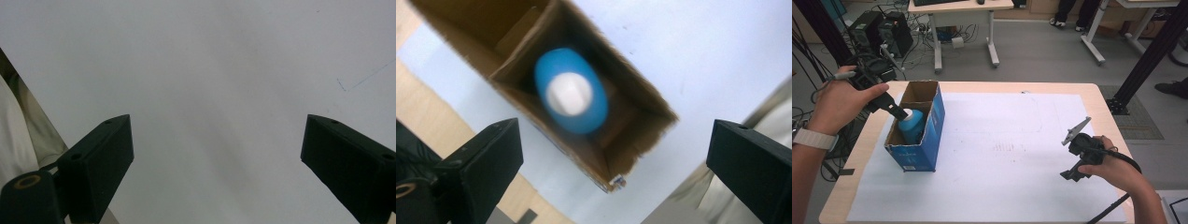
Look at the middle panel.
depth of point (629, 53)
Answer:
13.3 inches
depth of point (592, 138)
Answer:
12.9 inches
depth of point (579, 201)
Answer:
14.0 inches
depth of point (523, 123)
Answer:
13.6 inches
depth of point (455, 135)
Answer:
13.7 inches
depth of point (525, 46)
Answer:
8.1 inches
